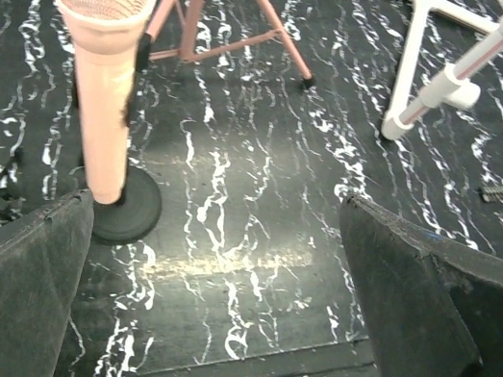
Quick check: if the gripper pushes 40 cm straight ahead, do the fingertips go beyond the base disc located at (125, 222)? True or false?

true

As pictured, are the gripper fingers to the right or the left of the base disc located at (125, 222)?

right

